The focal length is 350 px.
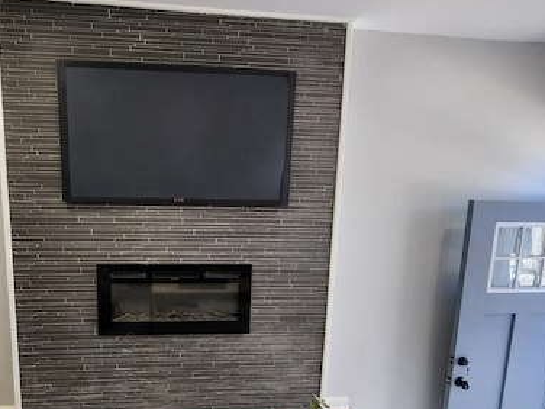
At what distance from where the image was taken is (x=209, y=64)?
2.02 meters

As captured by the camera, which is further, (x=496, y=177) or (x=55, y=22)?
(x=496, y=177)

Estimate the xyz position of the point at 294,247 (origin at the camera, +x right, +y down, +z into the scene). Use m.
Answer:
(0.11, 0.28, 2.22)

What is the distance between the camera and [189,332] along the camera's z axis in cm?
203

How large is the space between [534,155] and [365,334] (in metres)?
1.56

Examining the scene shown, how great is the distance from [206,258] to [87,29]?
1417 millimetres

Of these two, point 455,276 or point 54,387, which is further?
point 455,276

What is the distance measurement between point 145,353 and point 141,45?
1779 mm

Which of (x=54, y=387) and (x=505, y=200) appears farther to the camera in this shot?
(x=505, y=200)

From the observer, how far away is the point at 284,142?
2.14 meters

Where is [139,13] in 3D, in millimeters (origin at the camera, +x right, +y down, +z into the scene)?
(-739, -1017, 1902)

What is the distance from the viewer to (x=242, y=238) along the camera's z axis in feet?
6.95

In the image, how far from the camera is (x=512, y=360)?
97.5 inches

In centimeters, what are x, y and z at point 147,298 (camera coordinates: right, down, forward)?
(-78, 58, 198)

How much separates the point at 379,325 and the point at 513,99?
1650 mm

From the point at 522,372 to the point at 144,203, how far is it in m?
2.62

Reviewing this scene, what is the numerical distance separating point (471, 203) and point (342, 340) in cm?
113

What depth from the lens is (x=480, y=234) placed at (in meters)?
2.36

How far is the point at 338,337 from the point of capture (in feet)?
7.81

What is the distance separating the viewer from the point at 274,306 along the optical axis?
2193mm

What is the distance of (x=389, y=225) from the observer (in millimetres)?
2439
